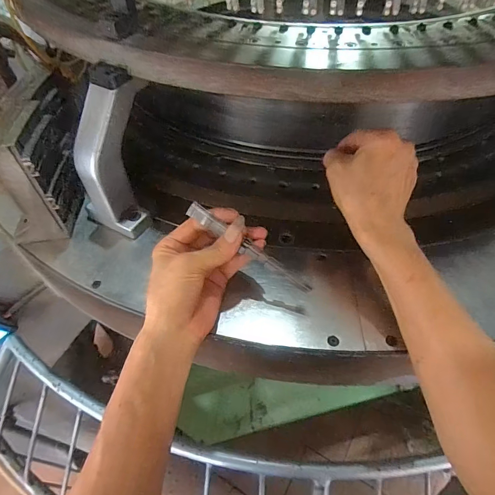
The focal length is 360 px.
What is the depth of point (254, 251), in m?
0.347
